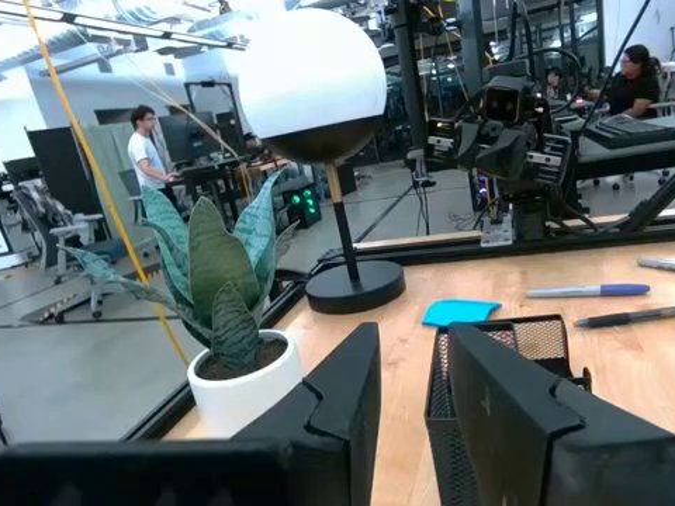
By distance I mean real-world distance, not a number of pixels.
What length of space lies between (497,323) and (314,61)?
0.37m

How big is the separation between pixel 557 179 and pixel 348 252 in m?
0.31

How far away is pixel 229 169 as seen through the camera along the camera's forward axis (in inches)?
193.78

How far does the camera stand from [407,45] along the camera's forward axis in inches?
49.55

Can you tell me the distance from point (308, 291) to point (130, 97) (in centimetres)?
550.8

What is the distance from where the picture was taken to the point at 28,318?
3.92 m

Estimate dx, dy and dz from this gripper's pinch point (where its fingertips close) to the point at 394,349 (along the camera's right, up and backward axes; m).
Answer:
(0.048, -0.090, -0.407)

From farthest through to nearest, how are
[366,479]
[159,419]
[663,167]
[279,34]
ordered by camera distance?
1. [663,167]
2. [279,34]
3. [159,419]
4. [366,479]

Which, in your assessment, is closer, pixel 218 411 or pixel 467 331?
pixel 467 331

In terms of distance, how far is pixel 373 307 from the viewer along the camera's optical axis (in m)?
0.64

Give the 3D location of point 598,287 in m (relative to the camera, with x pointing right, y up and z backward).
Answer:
(0.314, -0.041, -0.525)

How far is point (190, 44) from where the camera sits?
523.1 cm

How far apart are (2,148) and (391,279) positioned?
630.8 centimetres

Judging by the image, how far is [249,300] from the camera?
382mm

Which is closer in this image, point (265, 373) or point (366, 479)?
point (366, 479)

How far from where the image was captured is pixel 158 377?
98.16 inches

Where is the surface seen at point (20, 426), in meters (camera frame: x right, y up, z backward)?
(-1.541, -0.848, -2.299)

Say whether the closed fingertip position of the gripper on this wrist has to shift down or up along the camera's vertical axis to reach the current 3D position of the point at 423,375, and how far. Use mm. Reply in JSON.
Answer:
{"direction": "down", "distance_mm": 102}

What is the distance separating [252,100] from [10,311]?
15.265 ft

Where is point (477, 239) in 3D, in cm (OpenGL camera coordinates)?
(24.7, 2.3, -78.8)

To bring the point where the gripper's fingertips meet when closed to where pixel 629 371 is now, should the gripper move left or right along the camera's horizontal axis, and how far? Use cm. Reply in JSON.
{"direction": "right", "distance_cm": 23.6}

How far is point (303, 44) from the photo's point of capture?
0.56 m

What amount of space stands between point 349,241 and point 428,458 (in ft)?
1.28

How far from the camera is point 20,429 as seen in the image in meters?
2.27

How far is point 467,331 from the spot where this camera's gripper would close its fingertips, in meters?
0.02

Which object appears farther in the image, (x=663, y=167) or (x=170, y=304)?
(x=663, y=167)

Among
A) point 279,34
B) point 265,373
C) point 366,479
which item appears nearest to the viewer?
point 366,479
